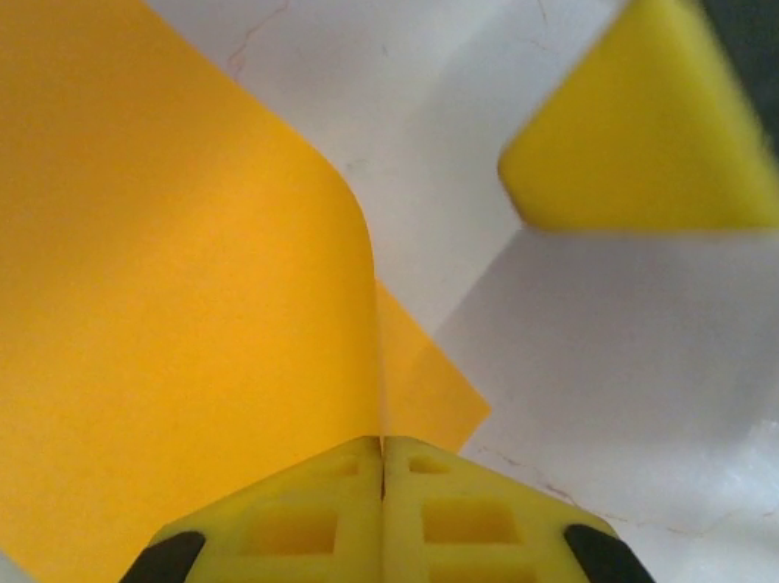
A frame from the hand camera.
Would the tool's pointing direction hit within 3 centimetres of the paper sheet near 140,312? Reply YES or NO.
NO.
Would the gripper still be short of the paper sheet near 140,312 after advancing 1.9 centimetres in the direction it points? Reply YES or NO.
YES.
